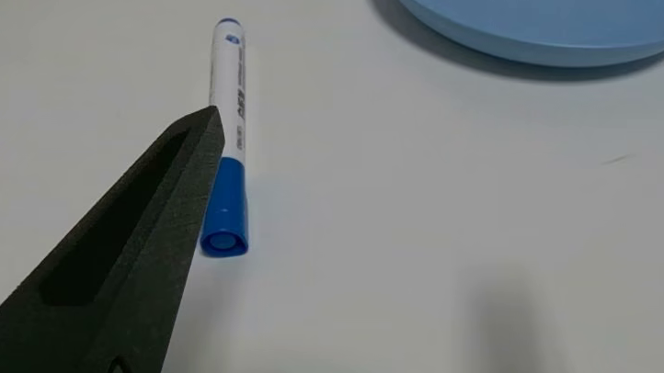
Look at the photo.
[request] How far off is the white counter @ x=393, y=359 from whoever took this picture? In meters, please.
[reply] 0.201 meters from the camera.
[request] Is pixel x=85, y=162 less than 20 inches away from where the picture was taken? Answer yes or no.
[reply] yes
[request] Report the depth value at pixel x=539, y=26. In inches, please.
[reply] About 12.7 inches.
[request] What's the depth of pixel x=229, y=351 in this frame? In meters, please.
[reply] Close to 0.207 meters.
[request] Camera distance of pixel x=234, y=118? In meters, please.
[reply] Pixel x=234, y=118 sits about 0.271 meters away.
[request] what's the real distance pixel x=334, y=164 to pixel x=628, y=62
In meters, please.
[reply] Roughly 0.174 meters.
